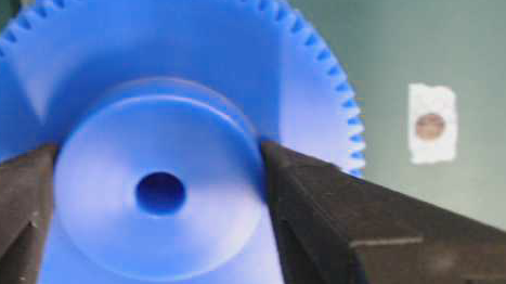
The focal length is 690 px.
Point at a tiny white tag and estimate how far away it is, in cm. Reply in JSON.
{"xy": [433, 124], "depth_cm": 26.7}
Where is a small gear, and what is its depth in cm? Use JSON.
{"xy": [159, 75], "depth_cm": 15.9}
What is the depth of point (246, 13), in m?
0.154
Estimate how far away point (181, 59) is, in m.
0.158
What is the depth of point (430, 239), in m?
0.099
